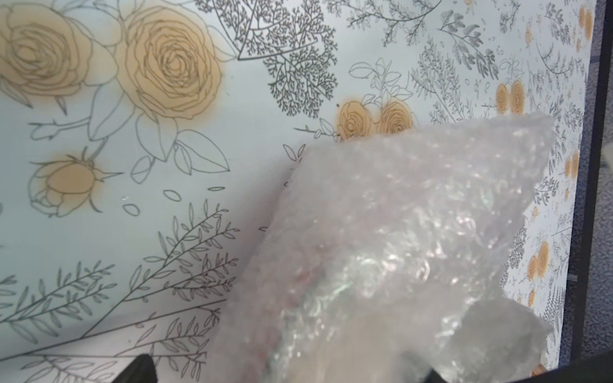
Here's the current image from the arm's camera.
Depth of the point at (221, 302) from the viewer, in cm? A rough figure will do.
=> about 13 cm
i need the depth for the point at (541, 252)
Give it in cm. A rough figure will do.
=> about 44 cm
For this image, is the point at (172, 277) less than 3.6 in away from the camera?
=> no
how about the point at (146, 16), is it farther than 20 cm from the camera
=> no
